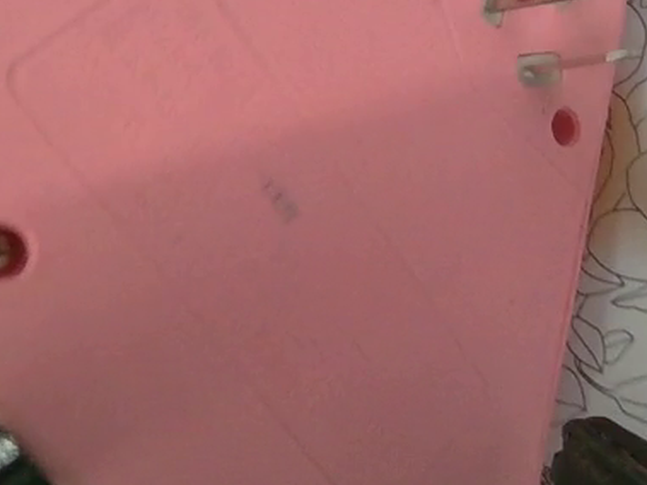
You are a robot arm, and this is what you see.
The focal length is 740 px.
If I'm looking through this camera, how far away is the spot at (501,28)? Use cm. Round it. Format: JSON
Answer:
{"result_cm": 10}
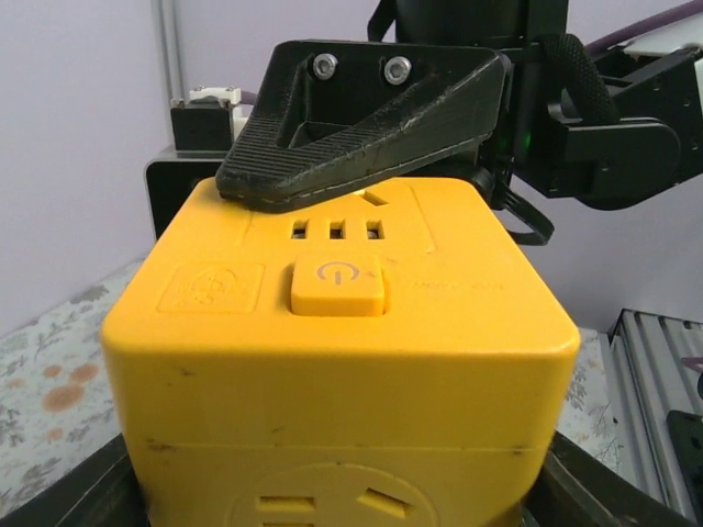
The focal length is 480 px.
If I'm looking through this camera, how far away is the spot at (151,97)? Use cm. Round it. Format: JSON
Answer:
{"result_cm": 73}
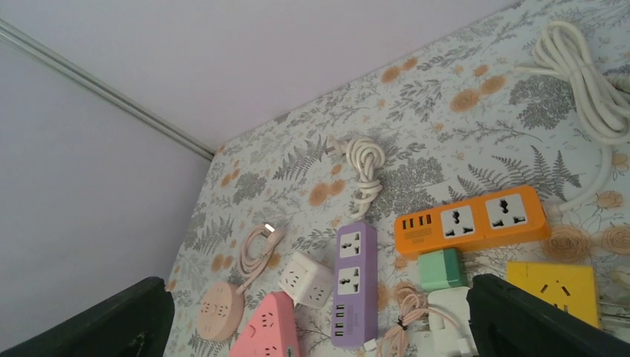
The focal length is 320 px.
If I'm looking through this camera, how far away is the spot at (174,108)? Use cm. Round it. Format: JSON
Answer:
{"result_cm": 86}
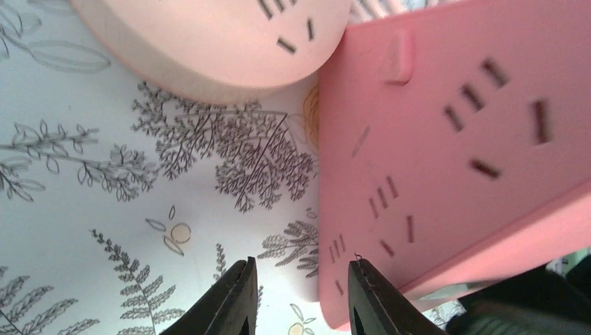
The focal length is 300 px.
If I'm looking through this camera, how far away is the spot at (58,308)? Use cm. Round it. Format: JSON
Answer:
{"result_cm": 9}
